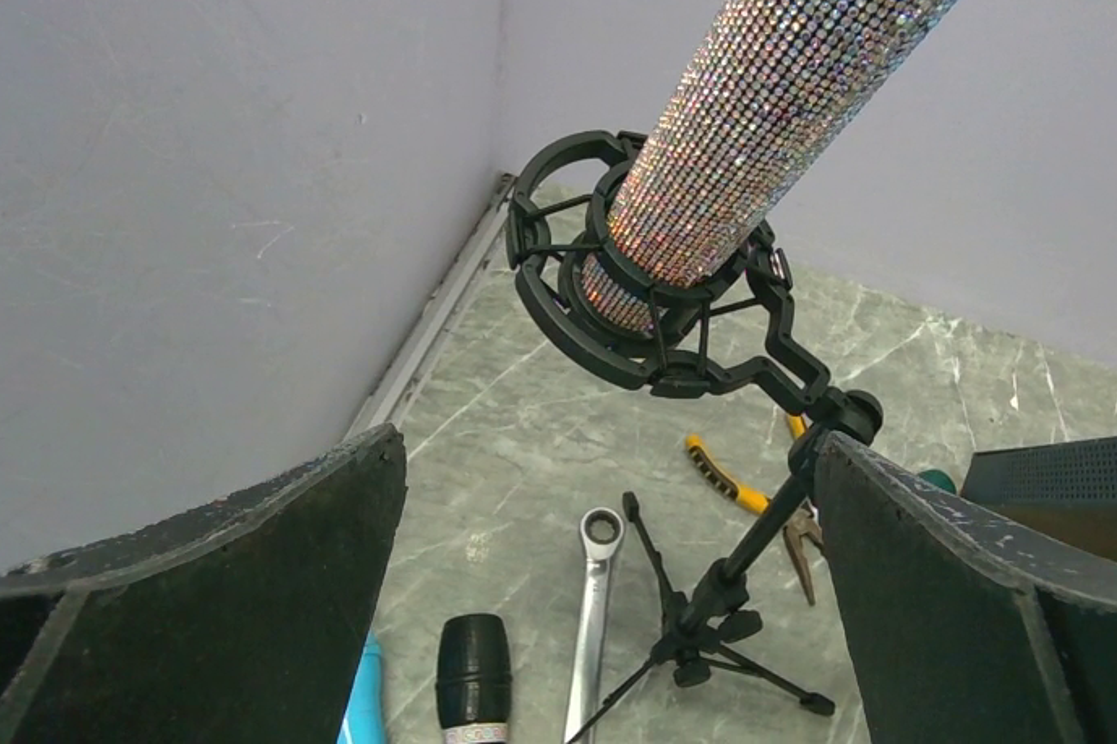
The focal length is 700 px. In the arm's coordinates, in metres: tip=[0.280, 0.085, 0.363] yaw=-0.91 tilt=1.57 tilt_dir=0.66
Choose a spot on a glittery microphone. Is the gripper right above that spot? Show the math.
Glittery microphone: at (819, 29)
Spot straight below the gripper: below the image
Error right in the image ≈ 0.029 m
Error up in the image ≈ 0.054 m
Image right, in the arm's axes = (cos(yaw), sin(yaw)) = (cos(-0.91), sin(-0.91)) = (0.614, -0.790)
Image up, in the arm's axes = (-sin(yaw), cos(yaw)) = (0.790, 0.614)
Move = error right * image right + error up * image up = 0.029 * (0.614, -0.790) + 0.054 * (0.790, 0.614) = (0.060, 0.010) m
New position = tip + move = (0.280, 0.085) + (0.060, 0.010) = (0.340, 0.095) m
Distance to move = sqrt(0.060^2 + 0.010^2) = 0.061 m
Lined up (within 0.02 m)? 0.061 >= 0.02, so no
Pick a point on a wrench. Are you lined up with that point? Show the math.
Wrench: at (599, 525)
Spot straight below the gripper: below the image
Error right in the image ≈ 0.037 m
Error up in the image ≈ 0.147 m
Image right, in the arm's axes = (cos(yaw), sin(yaw)) = (cos(-0.91), sin(-0.91)) = (0.614, -0.790)
Image up, in the arm's axes = (-sin(yaw), cos(yaw)) = (0.790, 0.614)
Move = error right * image right + error up * image up = 0.037 * (0.614, -0.790) + 0.147 * (0.790, 0.614) = (0.139, 0.061) m
New position = tip + move = (0.280, 0.085) + (0.139, 0.061) = (0.419, 0.146) m
Distance to move = sqrt(0.139^2 + 0.061^2) = 0.152 m
Lined up (within 0.02 m)? 0.152 >= 0.02, so no
